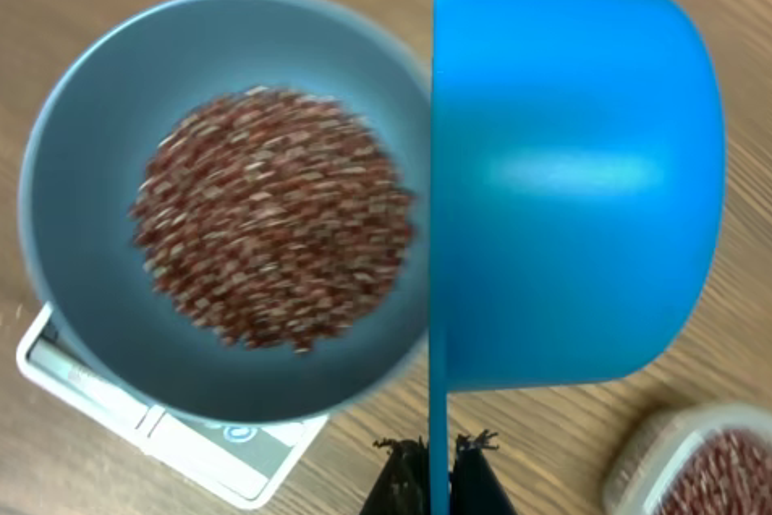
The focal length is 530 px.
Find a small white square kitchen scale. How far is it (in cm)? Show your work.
Position in the image: (238, 459)
Edge pixels: (16, 355), (293, 466)
Size in the image = sqrt((293 - 16)^2 + (466 - 355)^2) = 298 px
True size ≈ 15.2 cm
Depth = focal length * true size / size in the image = 530 * 15.2 / 298 = 27.0 cm
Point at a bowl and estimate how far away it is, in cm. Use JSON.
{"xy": [220, 42], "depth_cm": 21.9}
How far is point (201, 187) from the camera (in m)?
0.238
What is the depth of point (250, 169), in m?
0.240
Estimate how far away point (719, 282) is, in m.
0.334
